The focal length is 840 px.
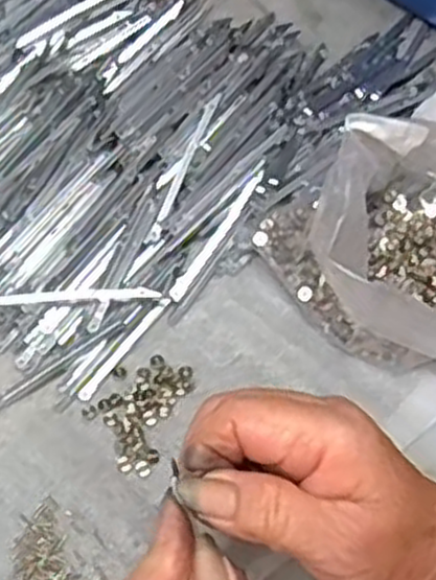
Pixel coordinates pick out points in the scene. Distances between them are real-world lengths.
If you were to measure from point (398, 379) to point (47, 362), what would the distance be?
0.557 feet

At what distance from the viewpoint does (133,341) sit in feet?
1.368

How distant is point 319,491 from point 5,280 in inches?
7.98

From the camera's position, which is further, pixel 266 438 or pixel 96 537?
pixel 96 537

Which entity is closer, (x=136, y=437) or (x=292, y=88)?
(x=136, y=437)

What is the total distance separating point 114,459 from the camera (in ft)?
1.262

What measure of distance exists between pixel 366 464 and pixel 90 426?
16.5 centimetres

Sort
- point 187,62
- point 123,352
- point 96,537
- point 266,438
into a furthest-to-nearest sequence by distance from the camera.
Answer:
point 187,62, point 123,352, point 96,537, point 266,438

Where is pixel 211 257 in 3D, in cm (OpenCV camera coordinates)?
(-0.4, -1.6, 43.5)

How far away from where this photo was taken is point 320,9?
0.541 meters

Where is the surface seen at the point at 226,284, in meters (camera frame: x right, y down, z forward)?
(0.004, -0.002, 0.434)

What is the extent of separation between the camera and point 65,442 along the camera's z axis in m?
0.388

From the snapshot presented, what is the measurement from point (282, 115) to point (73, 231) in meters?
0.137

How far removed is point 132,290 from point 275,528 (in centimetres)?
17.7

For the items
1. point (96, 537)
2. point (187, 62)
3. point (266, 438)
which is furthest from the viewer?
point (187, 62)

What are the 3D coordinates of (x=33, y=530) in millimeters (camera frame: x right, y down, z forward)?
(-83, 108, 367)

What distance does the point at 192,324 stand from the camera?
1.388 feet

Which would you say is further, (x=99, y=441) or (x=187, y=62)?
(x=187, y=62)

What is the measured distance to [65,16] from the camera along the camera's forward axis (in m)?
0.482

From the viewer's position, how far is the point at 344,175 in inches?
15.32

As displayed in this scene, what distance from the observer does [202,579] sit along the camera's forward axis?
266 mm

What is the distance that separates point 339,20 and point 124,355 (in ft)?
0.869

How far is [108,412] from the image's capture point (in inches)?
15.57
